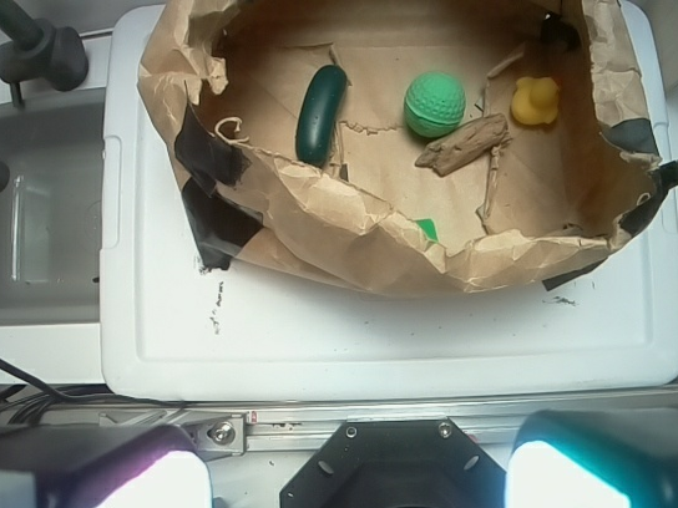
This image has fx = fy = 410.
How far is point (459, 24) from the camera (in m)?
0.287
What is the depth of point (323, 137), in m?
0.270
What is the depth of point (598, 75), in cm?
18.7
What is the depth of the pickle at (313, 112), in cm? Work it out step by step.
Actual size ≈ 2.4 cm
Opposite edges: (300, 109), (335, 118)
Size in pixels = sqrt((335 - 300)^2 + (118 - 109)^2) = 36 px
Distance = focal length * actual size / size in pixels = 410 * 2.4 / 36 = 27.3 cm
